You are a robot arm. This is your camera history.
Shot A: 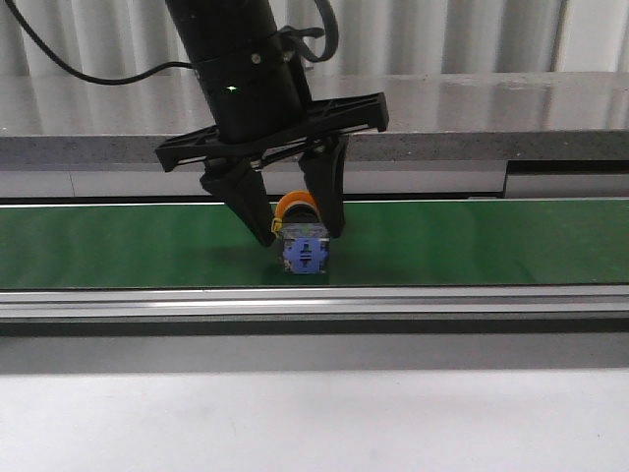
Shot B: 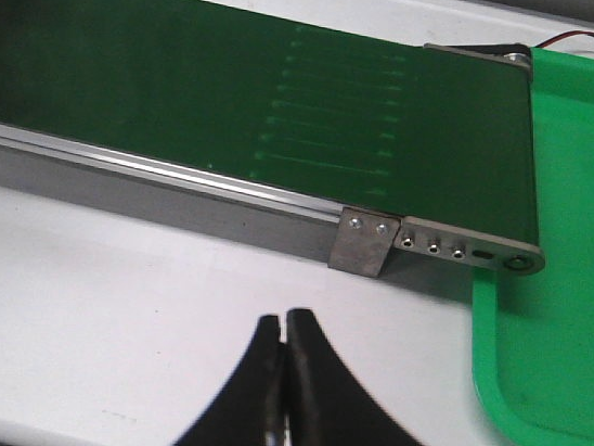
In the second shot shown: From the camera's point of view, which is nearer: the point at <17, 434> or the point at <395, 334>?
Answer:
The nearer to the camera, of the point at <17, 434> and the point at <395, 334>, is the point at <17, 434>.
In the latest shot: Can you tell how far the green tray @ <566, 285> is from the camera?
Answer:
The range from the camera to the green tray @ <566, 285> is 0.368 m.
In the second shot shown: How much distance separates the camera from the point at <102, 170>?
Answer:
The camera is separated from the point at <102, 170> by 0.321 m.
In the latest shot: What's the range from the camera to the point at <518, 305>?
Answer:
The range from the camera to the point at <518, 305> is 0.356 m.
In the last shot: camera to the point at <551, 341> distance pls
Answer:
The z-distance from the camera to the point at <551, 341> is 0.345 m.
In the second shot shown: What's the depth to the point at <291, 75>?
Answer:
Judging by eye, the point at <291, 75> is 0.354 m from the camera.
